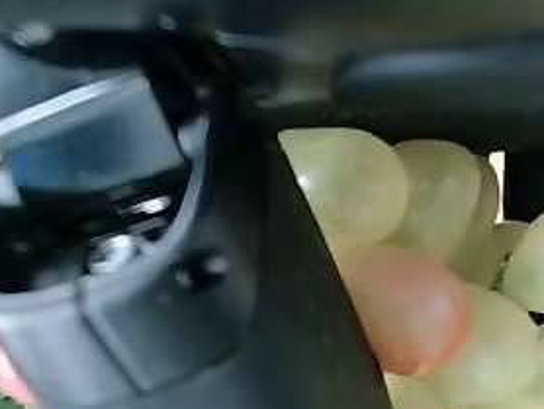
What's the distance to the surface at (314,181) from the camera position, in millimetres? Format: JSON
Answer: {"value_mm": 91}
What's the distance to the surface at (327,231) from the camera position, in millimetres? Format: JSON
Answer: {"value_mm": 94}
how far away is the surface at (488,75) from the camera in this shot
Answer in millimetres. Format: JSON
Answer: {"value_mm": 61}
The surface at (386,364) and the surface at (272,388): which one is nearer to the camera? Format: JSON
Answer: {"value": "surface at (272,388)"}
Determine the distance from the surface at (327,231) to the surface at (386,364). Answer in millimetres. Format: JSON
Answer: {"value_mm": 23}
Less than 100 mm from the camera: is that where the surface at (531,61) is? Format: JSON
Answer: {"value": true}
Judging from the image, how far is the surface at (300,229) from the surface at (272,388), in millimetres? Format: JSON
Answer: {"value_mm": 17}
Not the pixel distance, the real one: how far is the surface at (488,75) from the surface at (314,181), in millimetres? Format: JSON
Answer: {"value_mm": 35}
